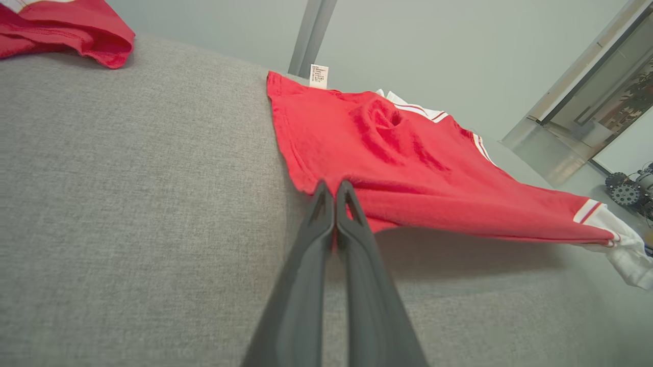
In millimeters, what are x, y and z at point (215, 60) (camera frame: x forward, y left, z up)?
(337, 152, 158)

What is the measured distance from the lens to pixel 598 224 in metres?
0.296

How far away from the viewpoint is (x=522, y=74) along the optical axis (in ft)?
2.997

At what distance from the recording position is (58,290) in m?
0.111

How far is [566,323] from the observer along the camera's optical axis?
0.238 metres

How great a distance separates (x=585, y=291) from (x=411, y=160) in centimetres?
26.7

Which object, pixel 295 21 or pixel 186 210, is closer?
pixel 186 210

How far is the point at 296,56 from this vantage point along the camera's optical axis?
69.7cm

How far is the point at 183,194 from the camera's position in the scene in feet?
0.550

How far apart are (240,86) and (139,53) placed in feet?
0.381

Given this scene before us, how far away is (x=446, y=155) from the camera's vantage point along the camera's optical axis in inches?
13.51

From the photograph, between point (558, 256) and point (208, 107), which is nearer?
point (208, 107)

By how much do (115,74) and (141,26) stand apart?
480 mm

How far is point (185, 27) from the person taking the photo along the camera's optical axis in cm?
58.7

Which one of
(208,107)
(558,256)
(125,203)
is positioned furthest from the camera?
(558,256)

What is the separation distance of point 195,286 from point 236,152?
0.112 m

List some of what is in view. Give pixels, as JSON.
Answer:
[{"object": "garment", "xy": [408, 168]}]

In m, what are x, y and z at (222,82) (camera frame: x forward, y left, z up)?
(0.288, 0.121, 0.109)
